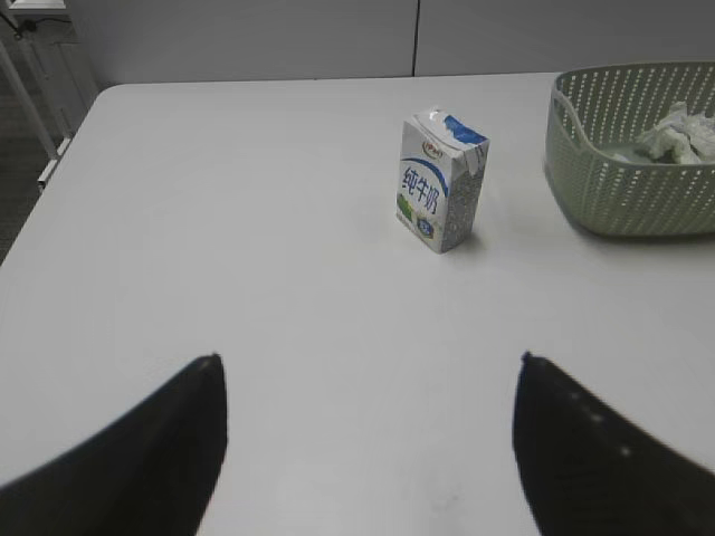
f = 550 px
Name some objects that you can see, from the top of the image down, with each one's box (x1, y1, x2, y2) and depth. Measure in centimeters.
1. gray plastic basket: [546, 63, 715, 236], 55.9 cm
2. white crumpled tissue: [636, 102, 715, 164], 53.2 cm
3. white milk carton: [397, 108, 489, 252], 43.2 cm

